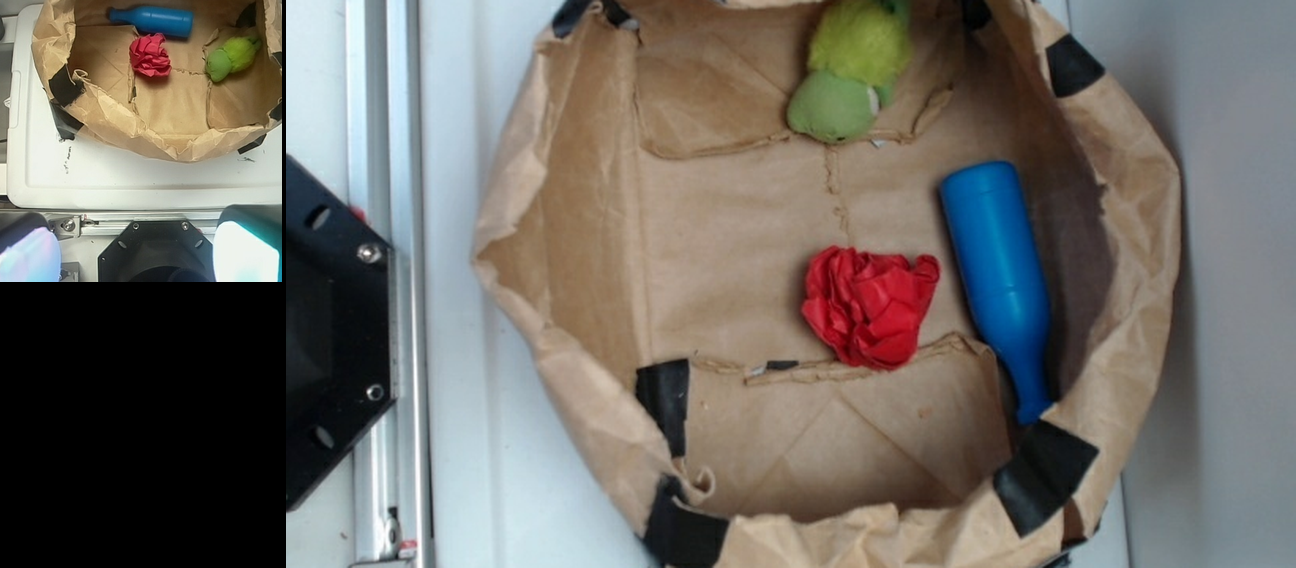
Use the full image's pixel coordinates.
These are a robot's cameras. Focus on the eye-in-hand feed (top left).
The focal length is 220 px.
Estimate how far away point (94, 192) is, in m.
0.282
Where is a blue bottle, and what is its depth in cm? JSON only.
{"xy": [152, 19], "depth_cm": 28.1}
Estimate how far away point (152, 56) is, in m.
0.266
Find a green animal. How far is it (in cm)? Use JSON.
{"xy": [231, 54], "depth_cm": 26.7}
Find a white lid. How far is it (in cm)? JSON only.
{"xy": [146, 178], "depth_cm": 28.3}
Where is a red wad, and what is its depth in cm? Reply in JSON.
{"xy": [150, 55], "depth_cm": 26.3}
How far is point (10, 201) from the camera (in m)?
0.294
